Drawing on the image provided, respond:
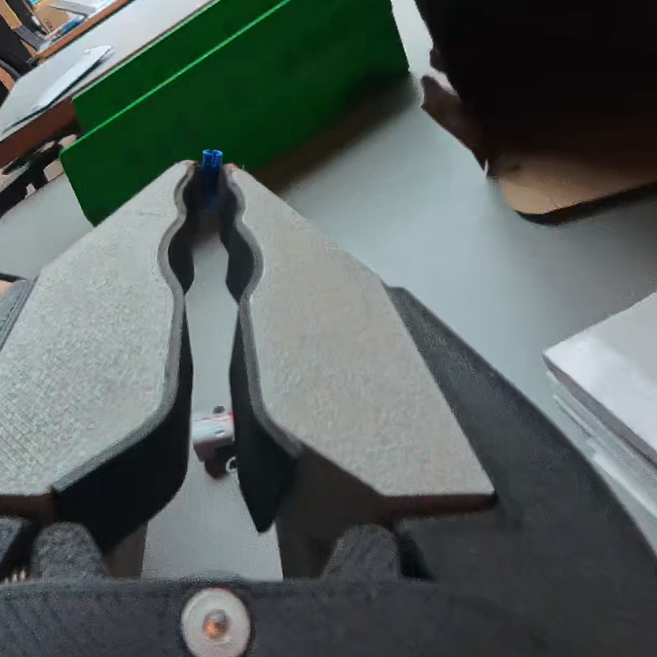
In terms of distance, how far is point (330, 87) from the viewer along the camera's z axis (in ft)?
1.454

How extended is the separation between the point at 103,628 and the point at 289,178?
1.316 ft

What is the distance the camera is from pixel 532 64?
378 millimetres

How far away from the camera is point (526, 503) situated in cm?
7.4

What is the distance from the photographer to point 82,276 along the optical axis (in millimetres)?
91

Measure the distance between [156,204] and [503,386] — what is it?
0.224ft

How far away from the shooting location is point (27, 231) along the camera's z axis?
2.094 ft

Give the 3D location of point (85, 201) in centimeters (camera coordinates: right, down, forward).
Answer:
(-19.0, -10.0, 41.8)

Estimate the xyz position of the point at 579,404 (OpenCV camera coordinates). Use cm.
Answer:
(7.6, 2.0, 21.2)

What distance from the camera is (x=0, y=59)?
9.931 feet

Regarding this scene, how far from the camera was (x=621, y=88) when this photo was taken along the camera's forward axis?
0.321m

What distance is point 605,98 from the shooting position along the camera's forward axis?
322 millimetres

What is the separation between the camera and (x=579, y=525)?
7.3cm

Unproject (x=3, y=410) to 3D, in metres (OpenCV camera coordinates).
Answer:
(-0.041, 0.010, 0.070)
